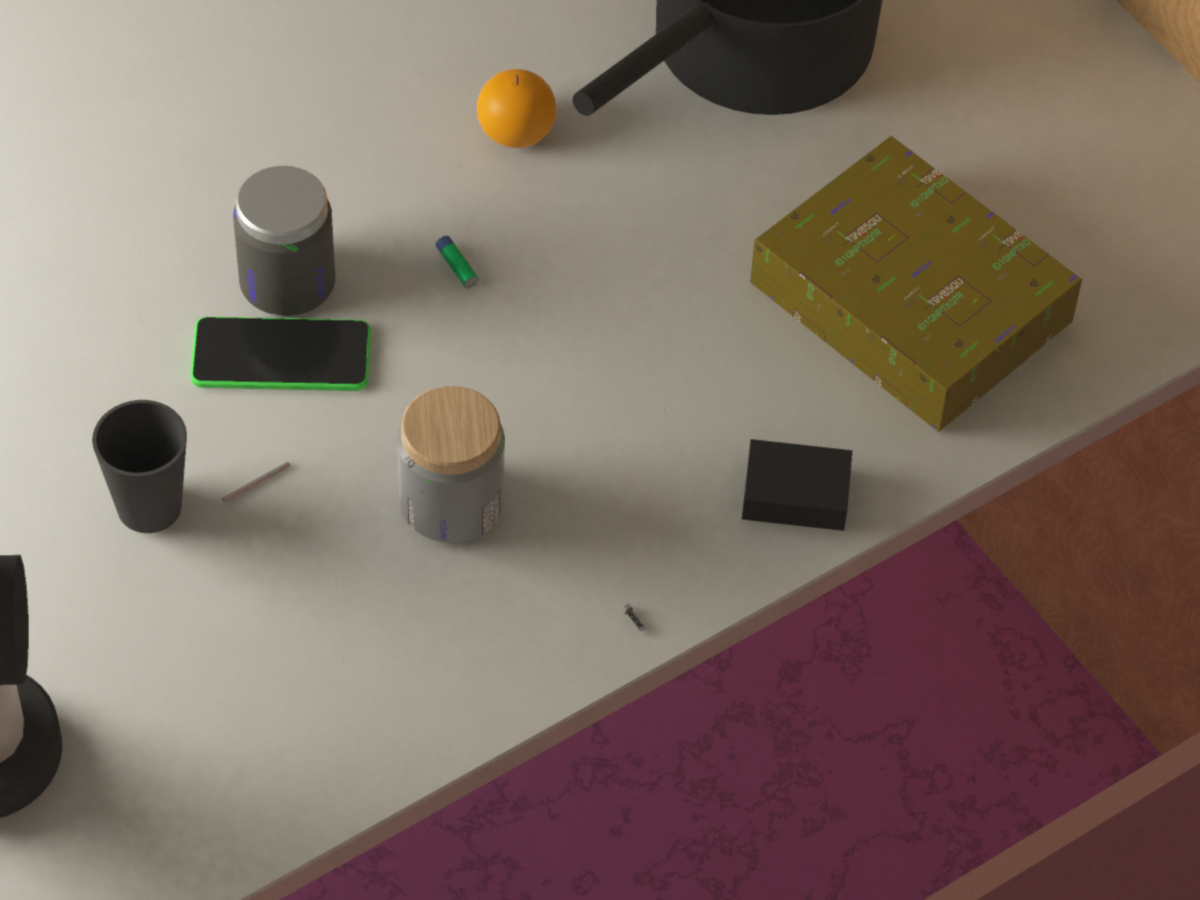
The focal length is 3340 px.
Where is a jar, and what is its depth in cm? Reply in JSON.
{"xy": [451, 464], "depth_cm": 253.6}
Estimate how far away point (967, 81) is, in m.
2.921
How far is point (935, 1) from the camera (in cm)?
297.6
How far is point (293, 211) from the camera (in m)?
2.674
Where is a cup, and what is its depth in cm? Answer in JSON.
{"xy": [143, 462], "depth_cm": 262.6}
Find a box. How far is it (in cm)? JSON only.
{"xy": [797, 485], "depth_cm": 262.8}
